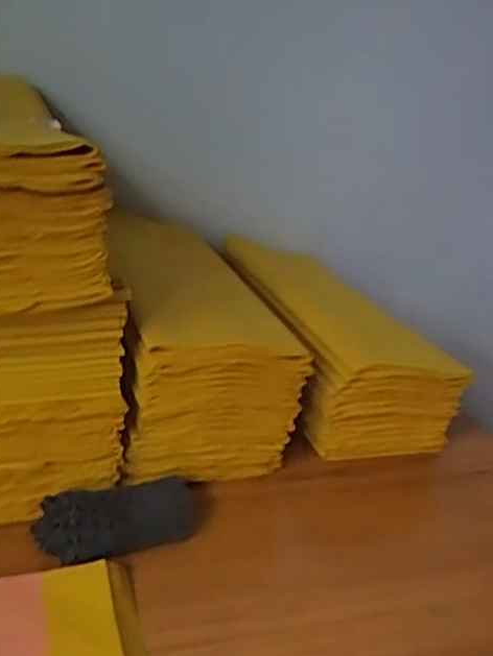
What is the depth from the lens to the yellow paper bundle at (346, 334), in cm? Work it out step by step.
Opposite edges: (222, 249), (456, 415)
Physical size across the view ≈ 30.1 cm
Size in the image = √((456 − 222)² + (415 − 249)²) = 287 px
Focal length ≈ 710 px
Distance from the camera = focal length × physical size ÷ size in the image = 710 × 30.1 ÷ 287 = 74.5 cm
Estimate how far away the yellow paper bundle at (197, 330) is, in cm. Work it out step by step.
Opposite edges: (192, 231), (192, 480)
Physical size across the view ≈ 23.5 cm
Size in the image = 480 − 231 = 249 px
Distance from the camera = focal length × physical size ÷ size in the image = 710 × 23.5 ÷ 249 = 67.0 cm
